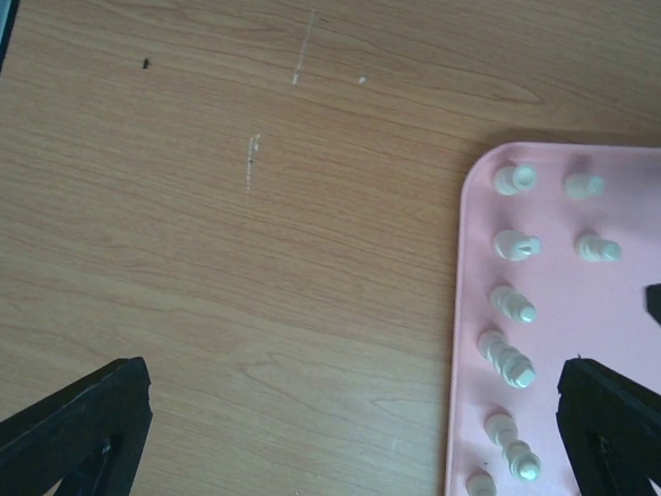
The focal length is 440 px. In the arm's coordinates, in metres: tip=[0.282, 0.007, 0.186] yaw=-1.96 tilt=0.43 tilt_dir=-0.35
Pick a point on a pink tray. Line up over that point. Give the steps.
Pink tray: at (655, 207)
Going straight down, the gripper lands at: (359, 282)
Offset right in the picture ≈ 0.177 m
Offset up in the picture ≈ 0.046 m
Picture right, in the arm's axes = (cos(yaw), sin(yaw)) = (cos(-1.96), sin(-1.96)) = (-0.379, -0.925)
Picture up, in the arm's axes = (-sin(yaw), cos(yaw)) = (0.925, -0.379)
Move = offset right × picture right + offset up × picture up = 0.177 × (-0.379, -0.925) + 0.046 × (0.925, -0.379) = (-0.025, -0.181) m
Target = tip + move = (0.282, 0.007) + (-0.025, -0.181) = (0.257, -0.174) m
Length of the move = √((-0.025)² + (-0.181)²) = 0.183 m
Already lined up (within 0.02 m)? 0.183 ≥ 0.02, so no
